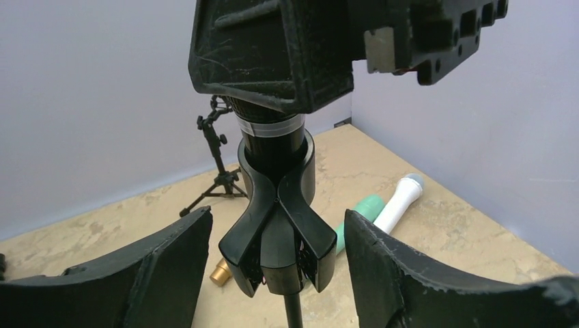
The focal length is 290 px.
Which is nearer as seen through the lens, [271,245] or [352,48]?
[352,48]

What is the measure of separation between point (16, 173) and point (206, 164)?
0.402 m

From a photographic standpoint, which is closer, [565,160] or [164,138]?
[565,160]

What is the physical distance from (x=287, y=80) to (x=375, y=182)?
0.591 meters

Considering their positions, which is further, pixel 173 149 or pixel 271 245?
pixel 173 149

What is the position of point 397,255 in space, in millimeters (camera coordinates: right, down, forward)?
(31, 27, 87)

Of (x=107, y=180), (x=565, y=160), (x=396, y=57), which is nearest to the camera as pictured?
(x=396, y=57)

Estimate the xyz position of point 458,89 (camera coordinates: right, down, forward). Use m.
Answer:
(0.304, -0.141, 0.537)

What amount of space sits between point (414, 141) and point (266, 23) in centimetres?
67.2

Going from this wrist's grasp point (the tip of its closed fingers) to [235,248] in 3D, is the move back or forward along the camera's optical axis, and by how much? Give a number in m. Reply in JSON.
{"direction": "back", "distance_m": 0.020}

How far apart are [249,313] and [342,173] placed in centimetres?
37.1

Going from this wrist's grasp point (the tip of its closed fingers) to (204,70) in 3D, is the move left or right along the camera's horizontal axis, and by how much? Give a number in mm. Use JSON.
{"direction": "left", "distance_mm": 27}

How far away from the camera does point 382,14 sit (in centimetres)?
6.9

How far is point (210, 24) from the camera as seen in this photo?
106 mm

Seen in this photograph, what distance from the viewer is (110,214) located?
2.232 feet

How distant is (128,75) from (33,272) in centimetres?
43.3

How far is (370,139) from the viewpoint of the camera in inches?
31.34

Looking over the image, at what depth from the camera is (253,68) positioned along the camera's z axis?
9.5 centimetres

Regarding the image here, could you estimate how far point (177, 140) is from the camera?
0.738 metres

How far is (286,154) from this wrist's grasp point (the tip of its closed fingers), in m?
0.031

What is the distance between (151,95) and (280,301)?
0.524 meters

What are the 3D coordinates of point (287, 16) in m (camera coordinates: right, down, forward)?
(-0.002, -0.036, 0.071)

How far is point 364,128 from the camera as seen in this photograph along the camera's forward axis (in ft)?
2.877

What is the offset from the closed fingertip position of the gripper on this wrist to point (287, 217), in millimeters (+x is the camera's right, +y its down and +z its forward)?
(5, 0, -8)

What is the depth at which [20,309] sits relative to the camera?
0.146 ft

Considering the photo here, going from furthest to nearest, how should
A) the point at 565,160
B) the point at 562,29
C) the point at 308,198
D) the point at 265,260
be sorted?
the point at 565,160, the point at 562,29, the point at 308,198, the point at 265,260

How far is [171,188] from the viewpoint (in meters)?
0.730
